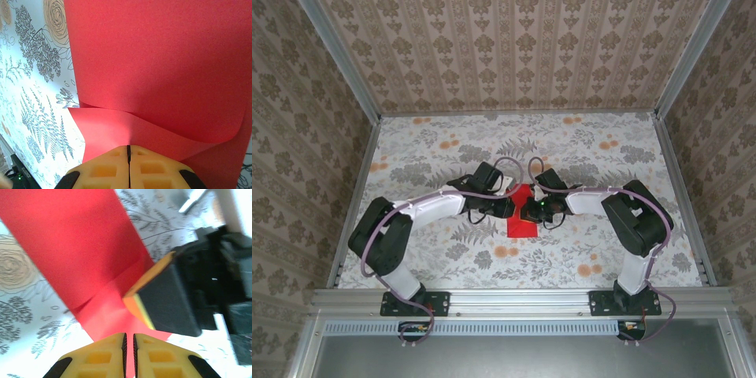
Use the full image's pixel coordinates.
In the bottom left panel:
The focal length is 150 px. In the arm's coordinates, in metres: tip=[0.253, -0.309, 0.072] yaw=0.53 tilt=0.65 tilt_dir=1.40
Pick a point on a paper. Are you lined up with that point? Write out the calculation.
Paper: pixel (74, 240)
Where the gripper would land, going straight down: (103, 322)
Error right in the picture ~ -0.025 m
Error up in the picture ~ 0.074 m
Picture right, in the arm's axes = (cos(yaw), sin(yaw)) = (cos(0.53), sin(0.53)) = (0.863, 0.506)
Picture up, in the arm's axes = (-sin(yaw), cos(yaw)) = (-0.506, 0.863)
Move = error right * picture right + error up * picture up = -0.025 * (0.863, 0.506) + 0.074 * (-0.506, 0.863) = (-0.059, 0.051) m
New position = tip + move = (0.253, -0.309) + (-0.059, 0.051) = (0.194, -0.258) m
Length of the move = sqrt((-0.059)**2 + 0.051**2) = 0.078 m
Lined up (within 0.02 m)? 0.078 >= 0.02, so no
